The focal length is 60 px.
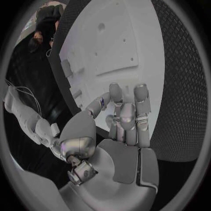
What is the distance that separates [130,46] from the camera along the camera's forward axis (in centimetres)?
7.9

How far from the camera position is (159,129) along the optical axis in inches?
5.28

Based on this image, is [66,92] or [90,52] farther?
[66,92]

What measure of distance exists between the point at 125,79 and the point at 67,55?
0.235 meters

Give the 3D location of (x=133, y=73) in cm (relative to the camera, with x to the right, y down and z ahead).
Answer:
(5.3, -5.1, 10.7)

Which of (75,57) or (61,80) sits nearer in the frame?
(75,57)

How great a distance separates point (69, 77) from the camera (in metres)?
0.255

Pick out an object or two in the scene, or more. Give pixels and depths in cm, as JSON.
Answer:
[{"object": "board", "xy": [145, 48], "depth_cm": 7.4}]

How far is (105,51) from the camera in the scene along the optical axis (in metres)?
0.107

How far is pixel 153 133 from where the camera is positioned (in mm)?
153

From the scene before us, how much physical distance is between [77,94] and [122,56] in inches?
7.38

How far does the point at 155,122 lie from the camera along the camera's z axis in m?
0.128

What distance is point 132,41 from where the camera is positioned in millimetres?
72

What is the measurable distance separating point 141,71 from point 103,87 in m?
0.104

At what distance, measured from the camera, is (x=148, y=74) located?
0.091 meters

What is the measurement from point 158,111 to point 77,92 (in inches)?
10.28

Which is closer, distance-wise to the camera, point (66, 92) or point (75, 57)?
point (75, 57)

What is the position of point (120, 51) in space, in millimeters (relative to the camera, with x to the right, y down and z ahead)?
(26, -80, 93)
